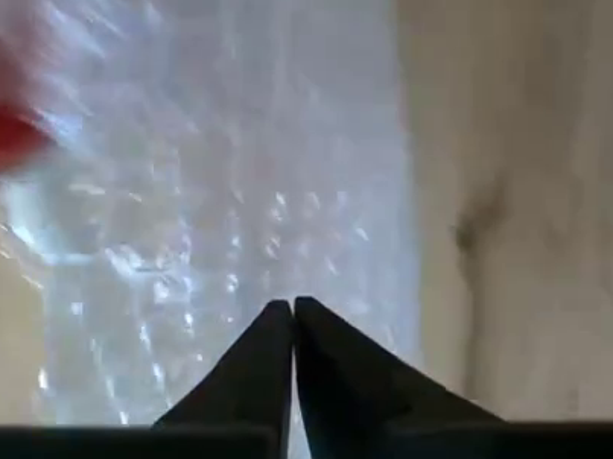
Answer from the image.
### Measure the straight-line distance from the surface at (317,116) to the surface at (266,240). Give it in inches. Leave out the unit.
2.2

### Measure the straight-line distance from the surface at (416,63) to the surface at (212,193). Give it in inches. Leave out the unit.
3.6

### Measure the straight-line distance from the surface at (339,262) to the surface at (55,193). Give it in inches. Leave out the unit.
5.1

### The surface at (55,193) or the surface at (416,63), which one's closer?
surface at (416,63)

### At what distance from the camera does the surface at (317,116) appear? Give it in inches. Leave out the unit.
7.4

